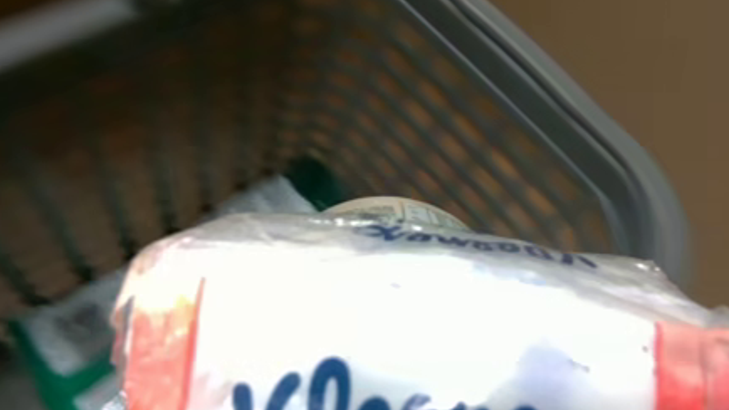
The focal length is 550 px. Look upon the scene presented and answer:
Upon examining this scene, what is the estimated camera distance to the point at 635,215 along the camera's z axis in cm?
29.8

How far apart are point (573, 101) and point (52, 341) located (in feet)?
1.25

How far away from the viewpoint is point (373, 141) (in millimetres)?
448

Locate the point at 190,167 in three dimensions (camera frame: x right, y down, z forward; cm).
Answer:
(-12.7, -2.7, 40.7)

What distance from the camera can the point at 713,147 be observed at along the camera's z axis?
1.556 feet

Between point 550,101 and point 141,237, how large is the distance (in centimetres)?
31.3

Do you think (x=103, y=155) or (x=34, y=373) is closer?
(x=103, y=155)

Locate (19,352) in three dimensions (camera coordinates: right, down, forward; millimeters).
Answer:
(-242, 103, 384)

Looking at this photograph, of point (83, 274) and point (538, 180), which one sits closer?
point (538, 180)

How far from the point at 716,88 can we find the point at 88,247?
507 millimetres

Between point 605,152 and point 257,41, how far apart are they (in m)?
0.22

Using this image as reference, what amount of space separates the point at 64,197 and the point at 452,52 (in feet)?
0.83

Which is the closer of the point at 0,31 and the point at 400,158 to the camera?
the point at 0,31

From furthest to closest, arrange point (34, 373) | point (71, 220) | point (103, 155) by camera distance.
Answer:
point (34, 373) → point (71, 220) → point (103, 155)

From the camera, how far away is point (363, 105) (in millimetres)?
428

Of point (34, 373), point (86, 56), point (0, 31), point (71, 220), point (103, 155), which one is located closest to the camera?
point (0, 31)

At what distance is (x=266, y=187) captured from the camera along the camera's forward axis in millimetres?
490

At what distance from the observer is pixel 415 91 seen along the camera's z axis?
386 millimetres

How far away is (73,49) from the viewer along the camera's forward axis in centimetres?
26.6

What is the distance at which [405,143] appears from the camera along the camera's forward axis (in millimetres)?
422

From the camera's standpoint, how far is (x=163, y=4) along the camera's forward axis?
28.5cm

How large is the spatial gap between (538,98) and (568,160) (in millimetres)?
42

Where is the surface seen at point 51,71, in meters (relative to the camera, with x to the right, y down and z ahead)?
(-0.148, -0.063, 0.266)
